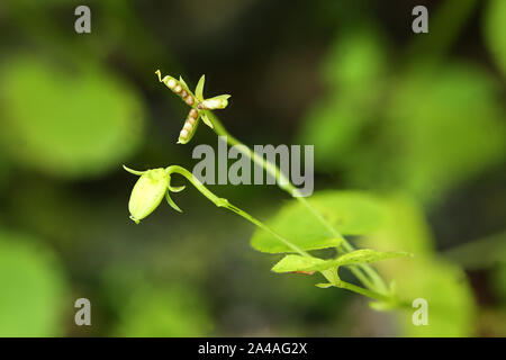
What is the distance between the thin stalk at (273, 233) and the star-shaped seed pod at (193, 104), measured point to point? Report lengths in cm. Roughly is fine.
They're about 2cm apart.
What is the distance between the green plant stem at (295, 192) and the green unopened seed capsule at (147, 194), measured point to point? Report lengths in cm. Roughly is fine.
They're about 2cm apart.
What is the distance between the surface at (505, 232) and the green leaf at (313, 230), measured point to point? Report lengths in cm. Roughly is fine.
They're about 7cm apart.
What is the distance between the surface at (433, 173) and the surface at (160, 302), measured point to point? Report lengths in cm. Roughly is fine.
They're about 6cm apart.
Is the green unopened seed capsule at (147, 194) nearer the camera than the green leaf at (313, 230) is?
Yes
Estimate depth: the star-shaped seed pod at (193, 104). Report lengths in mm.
The depth is 106mm.
